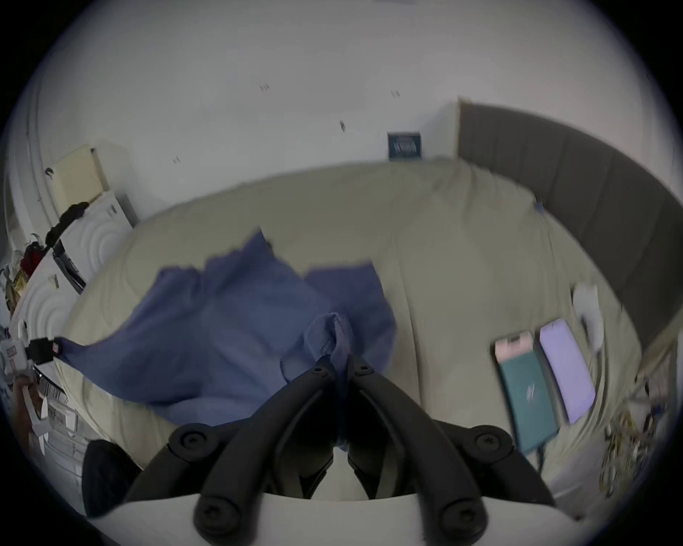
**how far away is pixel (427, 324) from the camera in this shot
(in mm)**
I'd say 264 millimeters.

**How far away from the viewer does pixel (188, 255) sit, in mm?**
The depth is 476 millimeters.

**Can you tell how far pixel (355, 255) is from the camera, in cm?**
38.0 centimeters, roughly.

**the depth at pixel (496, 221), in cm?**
Maybe 39.1 centimeters.

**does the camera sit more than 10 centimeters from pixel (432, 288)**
Yes

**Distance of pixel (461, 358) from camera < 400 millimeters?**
Yes

